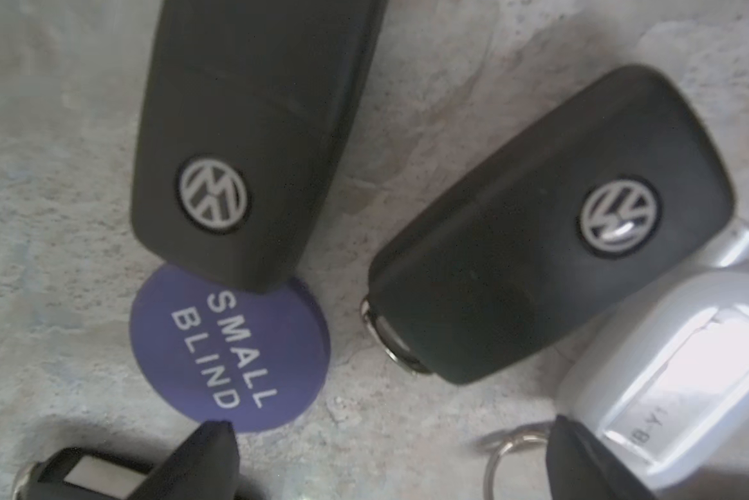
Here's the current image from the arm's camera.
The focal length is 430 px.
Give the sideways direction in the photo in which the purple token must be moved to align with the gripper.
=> Right
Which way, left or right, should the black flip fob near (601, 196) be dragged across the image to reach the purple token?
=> Left
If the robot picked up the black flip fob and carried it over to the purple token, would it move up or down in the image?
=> Down
